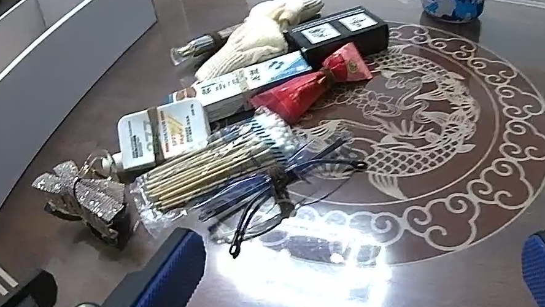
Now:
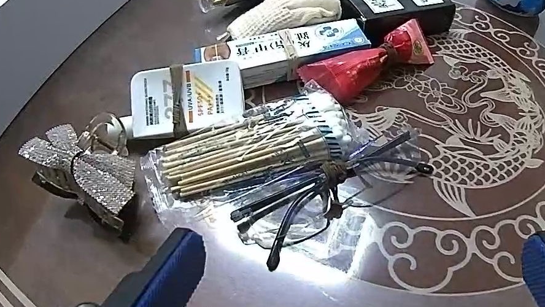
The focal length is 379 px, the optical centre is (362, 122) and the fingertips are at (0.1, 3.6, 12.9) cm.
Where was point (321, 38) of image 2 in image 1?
[269, 71]
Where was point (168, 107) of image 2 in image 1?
[149, 142]
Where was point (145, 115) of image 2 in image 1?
[131, 150]
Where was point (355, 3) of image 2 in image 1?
[296, 38]
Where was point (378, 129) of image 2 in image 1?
[321, 139]
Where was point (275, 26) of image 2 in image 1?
[231, 67]
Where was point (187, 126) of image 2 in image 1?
[164, 155]
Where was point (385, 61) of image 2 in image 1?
[324, 82]
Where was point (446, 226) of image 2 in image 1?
[380, 210]
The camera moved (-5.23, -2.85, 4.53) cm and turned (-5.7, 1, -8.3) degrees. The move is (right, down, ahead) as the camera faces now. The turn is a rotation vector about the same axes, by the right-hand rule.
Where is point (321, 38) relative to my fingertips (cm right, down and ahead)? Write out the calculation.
Match in image 1: (269, 71)
Lens distortion: small
Corrected for the turn = (269, 71) rotated by (5.7, -1, 8.3) degrees = (271, 18)
Parallax in x = 271 − 321 = -50 px
Pixels from centre = 271 − 362 = -91 px
Depth = (focal length × move right − pixels from centre × move ahead) / parallax = (379 × (-5.23) − (-91) × 4.53) / (-50) = (-1982.17 − (-412.23)) / (-50) = -1569.94 / (-50) = 31.4 cm
Right of the camera = (x − centre x) × depth / focal length = (321 − 362) × 31.4 / 379 = -3.4 cm
Down from the camera = (y − centre y) × depth / focal length = (38 − 122) × 31.4 / 379 = -7.0 cm
Offset = (right, down, depth) − fingertips = (-3.4, -7.0, 31.4) − (0.1, 3.6, 12.9) = (-3.5, -10.6, 18.5) cm
Is that point where the fingertips would close? no
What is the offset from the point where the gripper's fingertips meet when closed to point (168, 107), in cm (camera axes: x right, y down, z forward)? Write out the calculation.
Match in image 1: (149, 142)
Lens distortion: large, but it has little effect on this depth
Corrected for the turn = (149, 142) rotated by (5.7, -1, 8.3) degrees = (141, 73)
Parallax in y = 73 − 107 = -34 px
Pixels from centre = 73 − 122 = -49 px
Depth = (focal length × move down − pixels from centre × move ahead) / parallax = (379 × (-2.85) − (-49) × 4.53) / (-34) = (-1080.15 − (-221.97)) / (-34) = -858.18 / (-34) = 25.2 cm
Right of the camera ≈ -14.2 cm
Down from the camera ≈ -1.1 cm
Offset = (right, down, depth) − fingertips = (-14.2, -1.1, 25.2) − (0.1, 3.6, 12.9) = (-14.3, -4.7, 12.3) cm
Is that point where the fingertips would close? no
